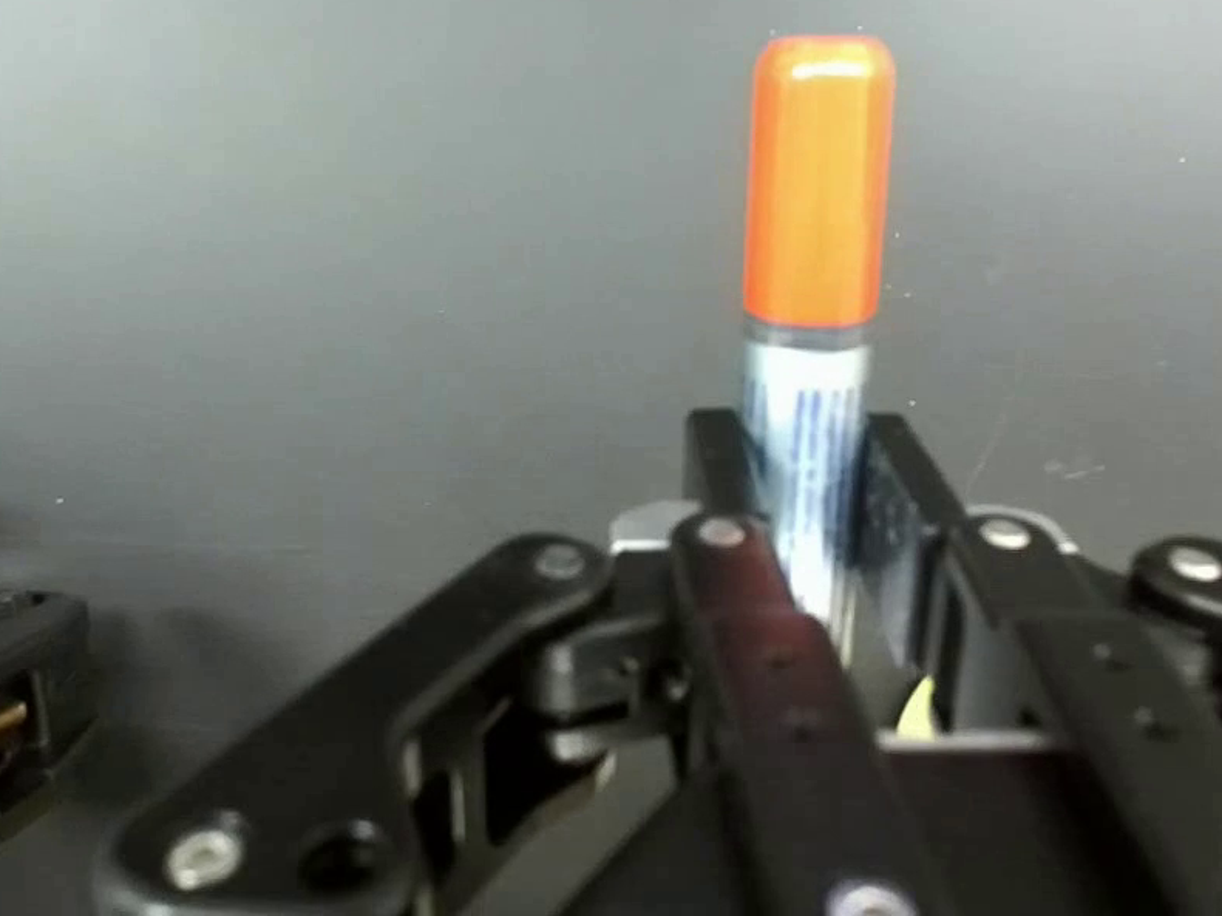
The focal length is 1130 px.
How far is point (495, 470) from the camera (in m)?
0.345
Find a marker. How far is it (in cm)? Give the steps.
Position in the image: (824, 76)
Endpoints: (747, 328), (865, 336)
Span in the image = sqrt((865 - 747)**2 + (336 - 328)**2) = 118 px
Physical span ~ 1.6 cm
Distance from the camera = focal length * physical span / span in the image = 1130 * 1.6 / 118 = 15.3 cm
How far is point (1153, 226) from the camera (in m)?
0.328
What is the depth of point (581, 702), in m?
0.119
